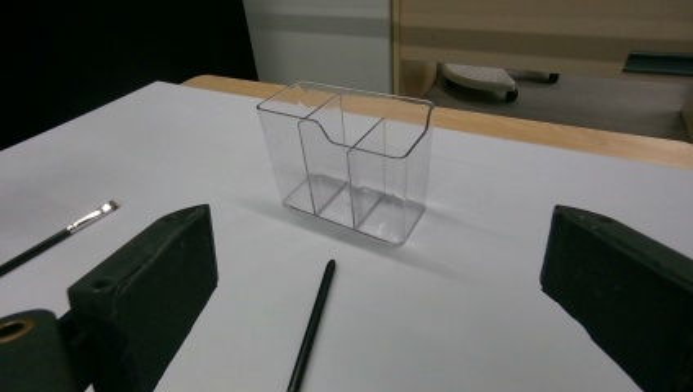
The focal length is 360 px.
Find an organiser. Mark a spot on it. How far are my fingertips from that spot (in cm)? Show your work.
Where the fingertips would meet: pixel (373, 222), depth ≈ 11.2 cm
Organiser: pixel (347, 126), depth ≈ 30.9 cm
Ahead = object depth − fingertip depth = 30.9 − 11.2 = 19.7 cm
Right of the fingertips ≈ -0.7 cm
Down from the fingertips ≈ -6.9 cm
Total distance = √(ahead² + right² + down²) = √(19.7² + (-0.7)² + (-6.9)²) = 20.9 cm
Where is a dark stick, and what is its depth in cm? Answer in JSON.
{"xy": [309, 338], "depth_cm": 22.6}
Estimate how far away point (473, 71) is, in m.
1.816
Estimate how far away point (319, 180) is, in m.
0.288
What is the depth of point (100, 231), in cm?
33.3
